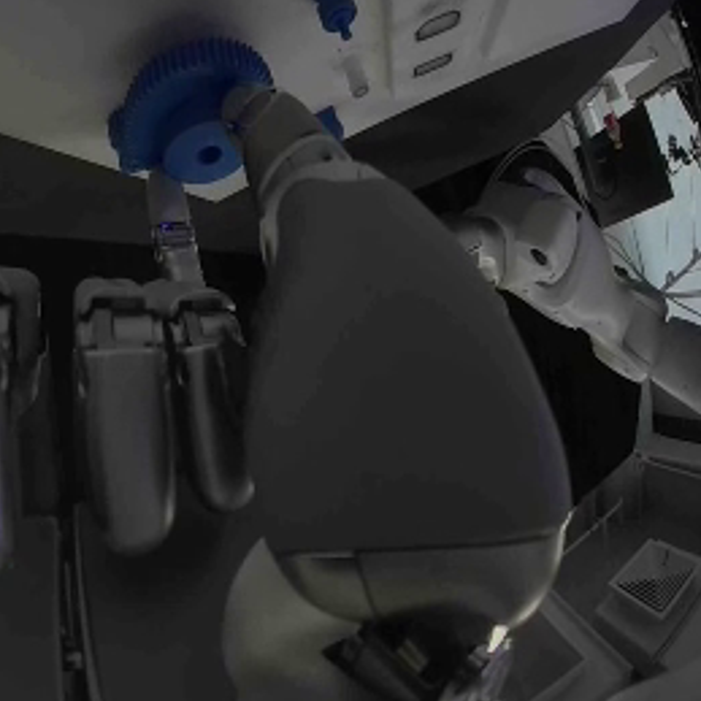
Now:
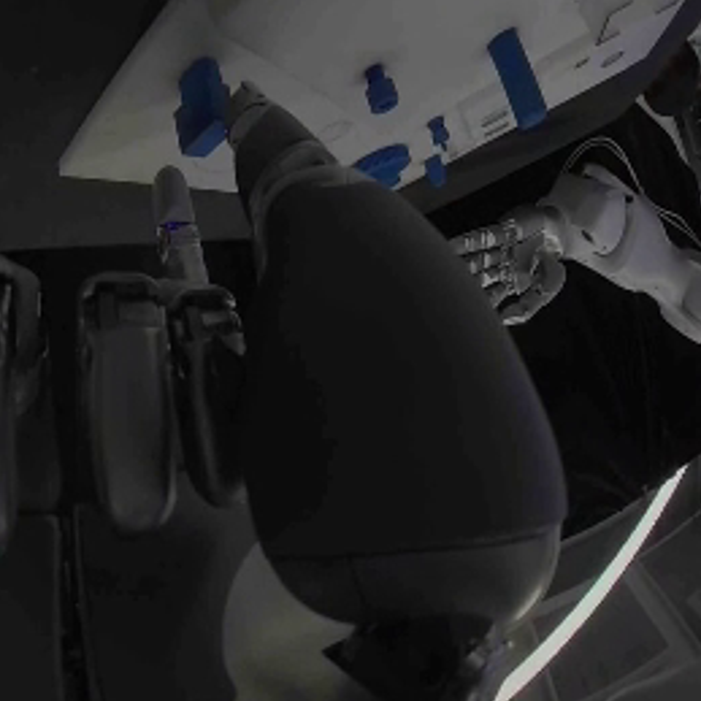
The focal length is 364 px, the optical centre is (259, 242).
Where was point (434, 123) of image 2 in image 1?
out of view
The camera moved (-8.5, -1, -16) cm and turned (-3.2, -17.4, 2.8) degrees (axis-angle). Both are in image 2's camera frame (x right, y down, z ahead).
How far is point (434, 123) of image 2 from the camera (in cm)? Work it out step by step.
Match in image 1: out of view, so can't triangulate
Depth: about 26.2 cm
